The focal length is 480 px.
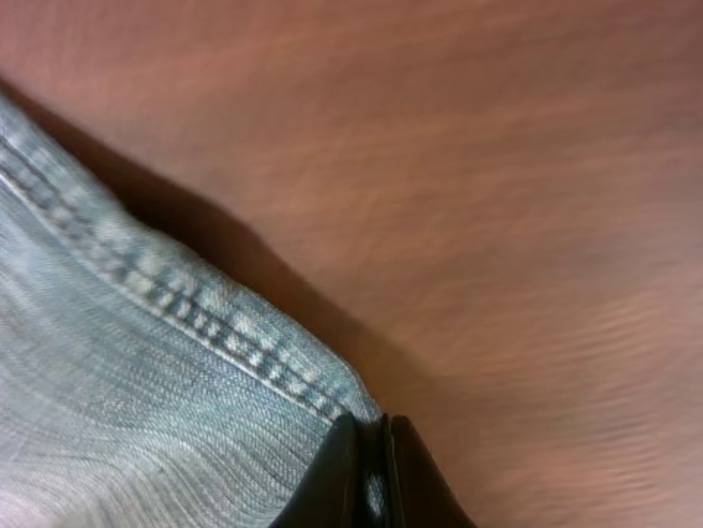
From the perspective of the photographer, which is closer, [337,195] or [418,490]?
[418,490]

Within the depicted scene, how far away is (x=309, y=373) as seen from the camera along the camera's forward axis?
10.6 centimetres

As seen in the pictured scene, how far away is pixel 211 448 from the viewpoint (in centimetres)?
11.2

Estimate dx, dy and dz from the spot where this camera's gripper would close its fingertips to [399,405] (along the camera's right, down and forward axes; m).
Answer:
(0.005, -0.002, 0.013)

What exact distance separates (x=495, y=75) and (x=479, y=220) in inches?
1.28

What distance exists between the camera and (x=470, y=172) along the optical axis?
0.344ft

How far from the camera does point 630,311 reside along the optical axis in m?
0.101

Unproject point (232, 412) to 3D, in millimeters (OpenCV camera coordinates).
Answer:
(-27, 34, 110)

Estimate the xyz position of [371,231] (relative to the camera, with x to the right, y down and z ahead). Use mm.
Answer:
(5, -7, 108)

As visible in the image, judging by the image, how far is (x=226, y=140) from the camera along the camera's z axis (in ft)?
0.367

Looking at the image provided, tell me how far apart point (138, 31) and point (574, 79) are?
3.98 inches

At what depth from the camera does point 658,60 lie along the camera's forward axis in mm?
99

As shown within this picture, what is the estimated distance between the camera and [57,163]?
0.114 m

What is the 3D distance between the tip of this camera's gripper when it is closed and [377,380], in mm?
16

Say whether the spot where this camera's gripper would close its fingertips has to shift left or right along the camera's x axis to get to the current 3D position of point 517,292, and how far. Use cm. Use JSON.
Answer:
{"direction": "right", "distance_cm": 3.1}

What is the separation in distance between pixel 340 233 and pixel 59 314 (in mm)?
70

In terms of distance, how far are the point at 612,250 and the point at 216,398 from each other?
9.5 cm

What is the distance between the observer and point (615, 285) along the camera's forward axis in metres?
0.101

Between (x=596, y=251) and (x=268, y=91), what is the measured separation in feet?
0.270

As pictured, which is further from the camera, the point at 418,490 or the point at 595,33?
the point at 595,33

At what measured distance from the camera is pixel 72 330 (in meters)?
0.116

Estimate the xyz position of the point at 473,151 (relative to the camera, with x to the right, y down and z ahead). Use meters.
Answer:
(0.027, -0.025, 0.105)

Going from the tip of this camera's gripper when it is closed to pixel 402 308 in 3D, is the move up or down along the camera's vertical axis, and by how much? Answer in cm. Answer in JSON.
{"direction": "up", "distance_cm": 2.4}

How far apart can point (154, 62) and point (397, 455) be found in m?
0.102
